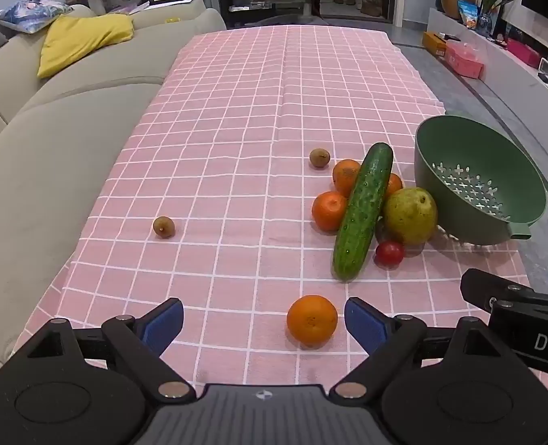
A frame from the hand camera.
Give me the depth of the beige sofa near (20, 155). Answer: Depth: 22.1 in.
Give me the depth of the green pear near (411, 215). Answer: Depth: 11.9 in.
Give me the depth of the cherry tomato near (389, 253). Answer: Depth: 12.7 in.
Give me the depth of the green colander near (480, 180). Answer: Depth: 16.1 in.
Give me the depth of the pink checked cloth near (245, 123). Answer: Depth: 20.8 in.
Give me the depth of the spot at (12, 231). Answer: Depth: 16.0 in.
